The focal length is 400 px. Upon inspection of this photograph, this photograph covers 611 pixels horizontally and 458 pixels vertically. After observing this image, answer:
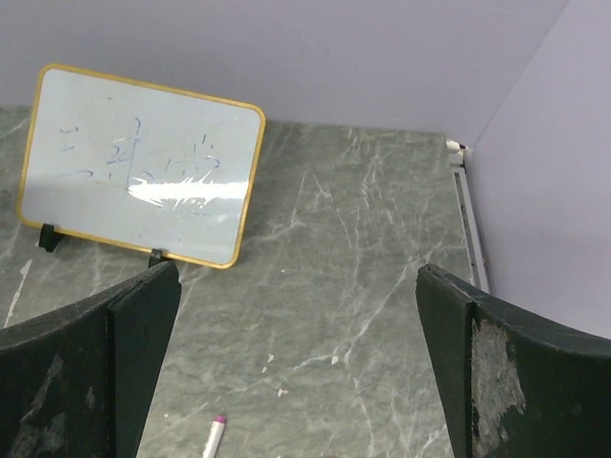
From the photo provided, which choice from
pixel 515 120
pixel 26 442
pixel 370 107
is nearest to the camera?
pixel 26 442

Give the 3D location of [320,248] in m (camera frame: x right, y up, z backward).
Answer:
(0.022, -0.027, -0.566)

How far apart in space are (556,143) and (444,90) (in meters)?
0.195

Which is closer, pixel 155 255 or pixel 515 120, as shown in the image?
pixel 155 255

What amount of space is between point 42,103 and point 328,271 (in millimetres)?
433

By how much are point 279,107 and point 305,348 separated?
1.251 ft

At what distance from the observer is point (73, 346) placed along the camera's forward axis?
0.080 meters

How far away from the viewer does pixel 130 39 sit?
1.793ft

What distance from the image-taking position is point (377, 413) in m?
0.467

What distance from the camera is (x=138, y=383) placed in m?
0.112

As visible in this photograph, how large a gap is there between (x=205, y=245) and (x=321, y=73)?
11.94 inches

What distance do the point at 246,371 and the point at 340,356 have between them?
0.115 m

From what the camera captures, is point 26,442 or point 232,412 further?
point 232,412

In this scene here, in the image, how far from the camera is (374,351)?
0.501 m

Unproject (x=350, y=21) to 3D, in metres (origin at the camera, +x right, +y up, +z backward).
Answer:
(0.059, 0.270, -0.515)

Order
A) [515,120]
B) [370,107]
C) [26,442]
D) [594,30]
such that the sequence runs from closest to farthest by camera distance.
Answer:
[26,442], [594,30], [515,120], [370,107]

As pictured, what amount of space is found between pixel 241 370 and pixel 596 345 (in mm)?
452

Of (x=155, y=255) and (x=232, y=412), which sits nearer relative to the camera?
(x=232, y=412)

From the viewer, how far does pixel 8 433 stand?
2.56 inches

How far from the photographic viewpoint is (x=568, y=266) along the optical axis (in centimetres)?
44.5

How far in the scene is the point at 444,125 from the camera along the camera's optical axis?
2.218 ft

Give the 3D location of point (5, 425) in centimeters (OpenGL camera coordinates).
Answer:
(-4.7, -3.1, -6.4)

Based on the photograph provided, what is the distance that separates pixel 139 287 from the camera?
0.114m
